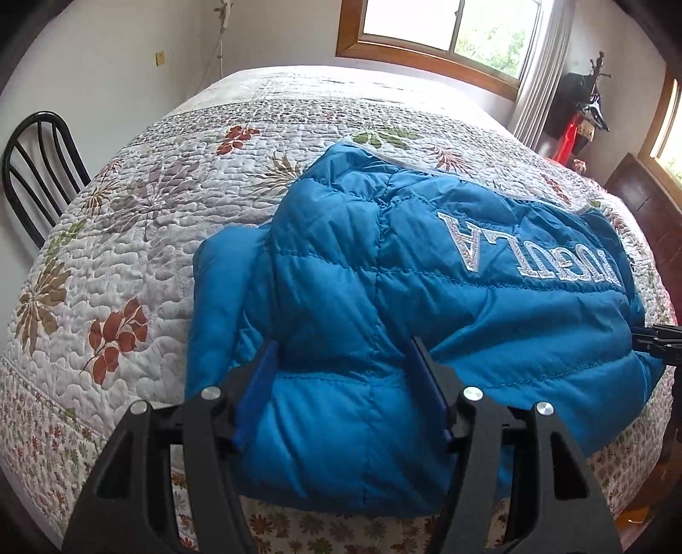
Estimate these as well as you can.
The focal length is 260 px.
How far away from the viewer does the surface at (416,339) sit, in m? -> ~0.113 m.
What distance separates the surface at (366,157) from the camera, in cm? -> ~20.9 cm.
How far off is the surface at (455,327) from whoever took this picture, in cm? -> ~12.9 cm.
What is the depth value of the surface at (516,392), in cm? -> ~10.8 cm.
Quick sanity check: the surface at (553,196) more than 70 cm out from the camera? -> No.
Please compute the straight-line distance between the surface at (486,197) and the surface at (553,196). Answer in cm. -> ~31.3 cm.
